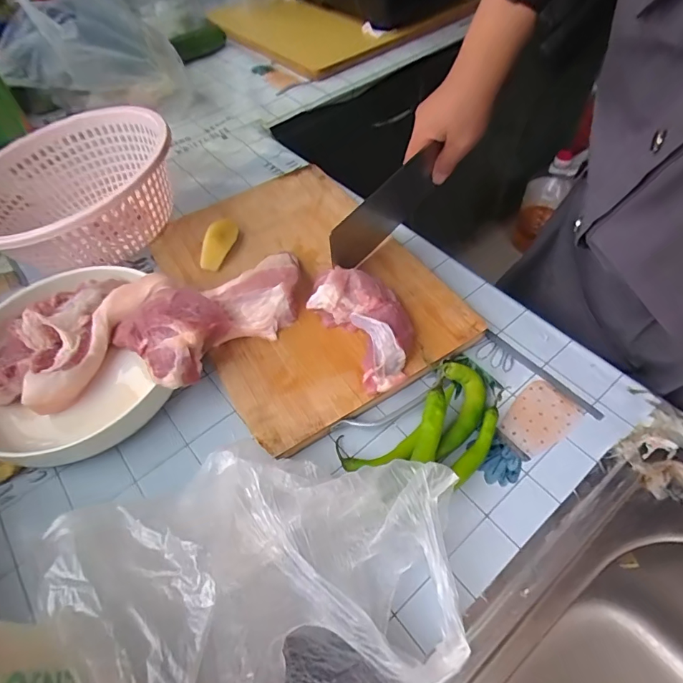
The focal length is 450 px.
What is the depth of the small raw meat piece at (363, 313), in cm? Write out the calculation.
Edge pixels: (327, 271), (404, 380)
Physical span ~ 12.2 cm
Apparent span = sqrt((404 - 327)**2 + (380 - 271)**2) = 133 px
Distance from the camera = focal length * physical span / apparent span = 450 * 12.2 / 133 = 41.3 cm
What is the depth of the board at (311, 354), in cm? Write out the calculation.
Edge pixels: (247, 191), (377, 403)
Physical span ~ 25.7 cm
Apparent span = sqrt((377 - 247)**2 + (403 - 191)**2) = 249 px
Distance from the camera = focal length * physical span / apparent span = 450 * 25.7 / 249 = 46.4 cm
